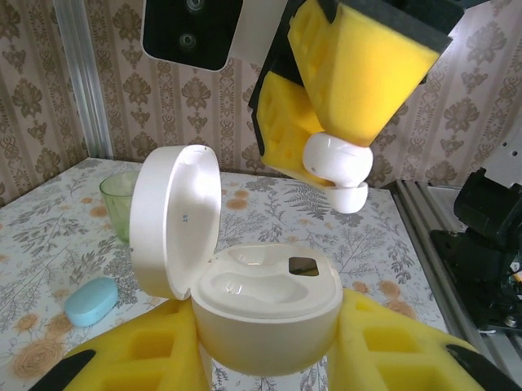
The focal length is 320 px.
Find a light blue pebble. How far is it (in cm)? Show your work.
Position in the image: (91, 300)
Endpoints: (82, 285), (103, 317)
Size in pixels = sqrt((103 - 82)^2 + (317 - 285)^2) = 38 px
Actual size: about 4.5 cm
Depth = focal length * actual size / size in pixels = 320 * 4.5 / 38 = 37.9 cm
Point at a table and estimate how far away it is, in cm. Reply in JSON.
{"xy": [49, 220], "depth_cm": 52.7}
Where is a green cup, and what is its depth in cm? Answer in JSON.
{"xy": [122, 204], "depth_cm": 43.2}
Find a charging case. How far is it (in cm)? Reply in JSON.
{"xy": [269, 301], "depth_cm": 7.3}
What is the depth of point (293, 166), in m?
0.11
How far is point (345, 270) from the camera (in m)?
0.46
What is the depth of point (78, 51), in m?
0.68
